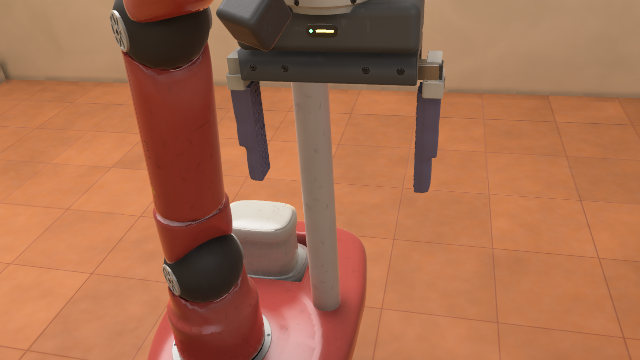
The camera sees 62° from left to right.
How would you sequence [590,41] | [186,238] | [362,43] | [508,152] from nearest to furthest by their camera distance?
[362,43]
[186,238]
[508,152]
[590,41]

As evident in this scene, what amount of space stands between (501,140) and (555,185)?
0.384 meters

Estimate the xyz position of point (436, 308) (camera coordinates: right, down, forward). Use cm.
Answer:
(33.6, 37.0, 153.0)

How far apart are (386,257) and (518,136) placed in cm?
101.2

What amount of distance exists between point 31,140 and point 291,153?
133.5 cm

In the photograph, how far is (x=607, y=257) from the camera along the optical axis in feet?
5.458

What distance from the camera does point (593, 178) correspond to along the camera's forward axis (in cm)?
203.7

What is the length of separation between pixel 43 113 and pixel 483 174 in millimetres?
2330

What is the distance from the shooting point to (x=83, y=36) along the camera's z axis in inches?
122.50

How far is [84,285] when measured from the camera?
170.9cm

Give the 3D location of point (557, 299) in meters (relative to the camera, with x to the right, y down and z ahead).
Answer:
(0.684, 0.344, 1.530)

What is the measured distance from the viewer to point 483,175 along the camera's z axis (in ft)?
6.903

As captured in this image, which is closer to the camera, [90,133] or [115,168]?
[115,168]

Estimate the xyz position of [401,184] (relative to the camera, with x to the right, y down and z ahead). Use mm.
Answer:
(320, 18, 2087)

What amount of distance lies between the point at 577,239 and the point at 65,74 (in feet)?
9.822

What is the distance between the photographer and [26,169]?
2.384 metres

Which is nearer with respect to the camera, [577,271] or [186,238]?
[186,238]

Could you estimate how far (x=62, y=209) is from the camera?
82.31 inches

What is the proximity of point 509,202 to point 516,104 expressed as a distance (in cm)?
86.8

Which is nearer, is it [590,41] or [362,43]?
[362,43]

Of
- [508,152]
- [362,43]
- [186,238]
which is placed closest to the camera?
[362,43]

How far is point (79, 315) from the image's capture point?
1.597m

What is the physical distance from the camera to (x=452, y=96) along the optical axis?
9.031 feet
